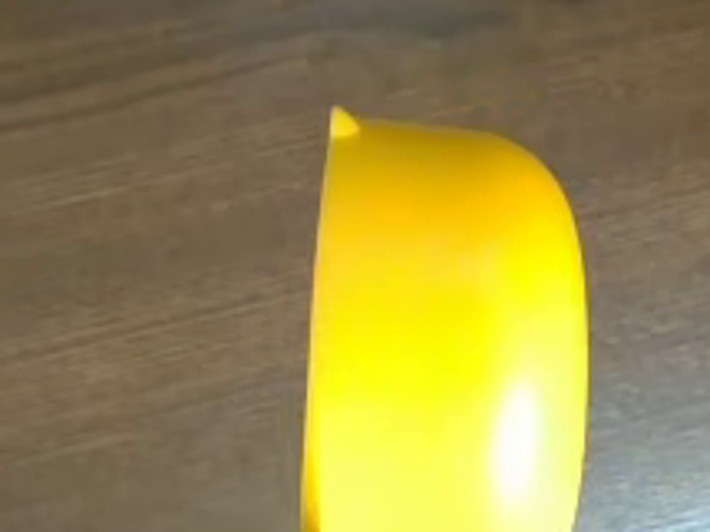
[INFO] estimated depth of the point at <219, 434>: 13.4 inches
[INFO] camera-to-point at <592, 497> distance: 14.0 inches
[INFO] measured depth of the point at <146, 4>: 13.8 inches
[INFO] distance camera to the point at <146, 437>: 13.2 inches
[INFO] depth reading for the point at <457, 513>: 3.9 inches
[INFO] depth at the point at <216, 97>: 13.9 inches
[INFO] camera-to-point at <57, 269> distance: 13.3 inches
